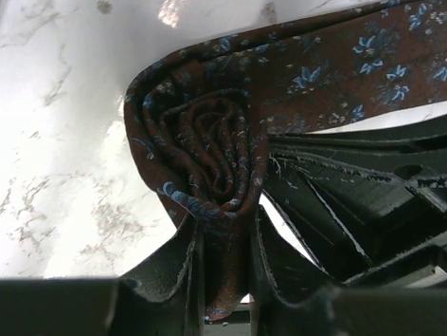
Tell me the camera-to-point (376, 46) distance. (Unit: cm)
19.6cm
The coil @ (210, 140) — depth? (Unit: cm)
14.8cm
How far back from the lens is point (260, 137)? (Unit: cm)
15.4cm
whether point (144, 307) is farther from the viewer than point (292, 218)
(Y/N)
N
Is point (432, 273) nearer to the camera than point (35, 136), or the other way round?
Point (432, 273)
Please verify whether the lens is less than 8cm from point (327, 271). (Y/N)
N
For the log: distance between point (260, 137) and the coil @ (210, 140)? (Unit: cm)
2.2cm
